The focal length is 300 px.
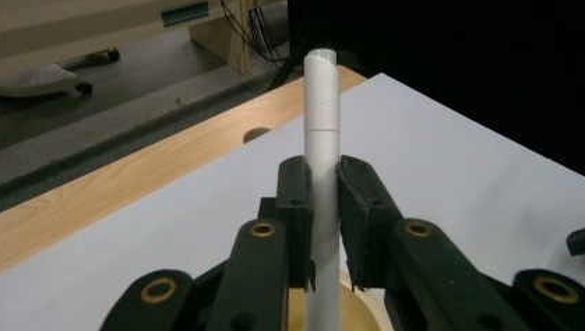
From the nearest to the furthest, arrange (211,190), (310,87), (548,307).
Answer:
(548,307), (310,87), (211,190)

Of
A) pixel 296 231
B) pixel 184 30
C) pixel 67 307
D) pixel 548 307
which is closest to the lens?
pixel 548 307

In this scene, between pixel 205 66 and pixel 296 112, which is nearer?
pixel 296 112

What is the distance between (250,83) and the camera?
65.15 inches

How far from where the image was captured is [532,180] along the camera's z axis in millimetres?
364

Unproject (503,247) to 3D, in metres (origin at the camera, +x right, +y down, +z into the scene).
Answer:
(0.211, 0.082, 0.301)

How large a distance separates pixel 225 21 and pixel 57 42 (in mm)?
787

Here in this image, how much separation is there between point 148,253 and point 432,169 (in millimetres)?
328

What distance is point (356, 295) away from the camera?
0.549ft

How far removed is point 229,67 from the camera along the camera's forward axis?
1753 millimetres

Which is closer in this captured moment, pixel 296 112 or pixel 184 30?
pixel 296 112

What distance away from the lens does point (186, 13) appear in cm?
133.8

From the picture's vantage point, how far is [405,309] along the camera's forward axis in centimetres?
6.7

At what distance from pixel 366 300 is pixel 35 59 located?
4.508ft

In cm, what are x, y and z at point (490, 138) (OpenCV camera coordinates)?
(27.3, -3.7, 41.5)

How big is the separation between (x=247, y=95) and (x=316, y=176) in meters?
1.540

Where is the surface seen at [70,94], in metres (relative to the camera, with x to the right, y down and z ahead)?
(-1.127, -0.362, 1.524)

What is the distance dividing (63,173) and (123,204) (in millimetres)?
1084

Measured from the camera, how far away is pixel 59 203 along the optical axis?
0.341 meters

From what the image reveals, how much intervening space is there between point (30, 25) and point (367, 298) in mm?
1347

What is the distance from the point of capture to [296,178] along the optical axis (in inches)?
3.51

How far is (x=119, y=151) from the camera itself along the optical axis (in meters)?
1.264
